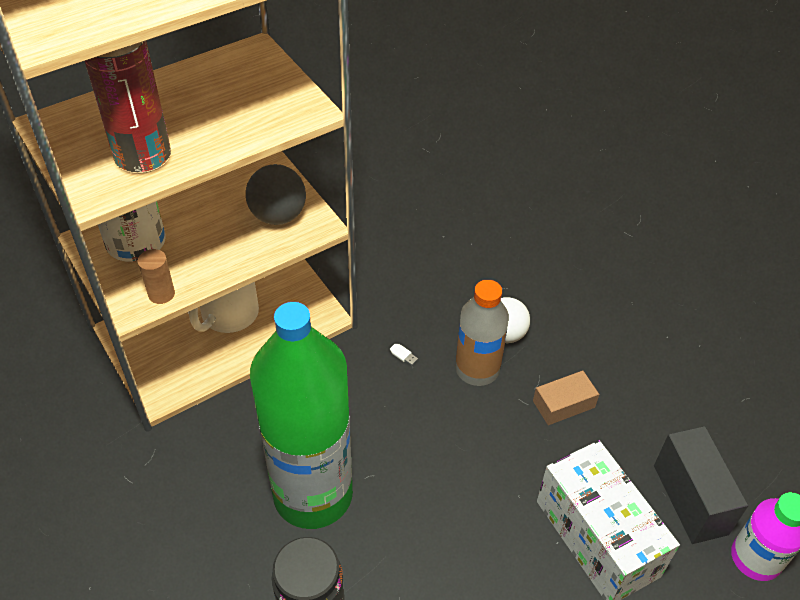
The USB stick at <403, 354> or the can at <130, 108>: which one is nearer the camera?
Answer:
the can
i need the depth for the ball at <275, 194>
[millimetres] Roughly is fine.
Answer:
~981 mm
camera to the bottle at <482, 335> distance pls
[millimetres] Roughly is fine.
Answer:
~1027 mm
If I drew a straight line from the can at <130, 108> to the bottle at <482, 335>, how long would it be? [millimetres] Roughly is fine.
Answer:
~453 mm
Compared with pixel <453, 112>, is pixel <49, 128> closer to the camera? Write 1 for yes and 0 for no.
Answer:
1
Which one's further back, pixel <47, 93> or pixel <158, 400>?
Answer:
pixel <47, 93>
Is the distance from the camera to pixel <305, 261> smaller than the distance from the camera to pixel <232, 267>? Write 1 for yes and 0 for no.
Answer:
0
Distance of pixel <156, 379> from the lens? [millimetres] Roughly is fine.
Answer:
~1090 mm
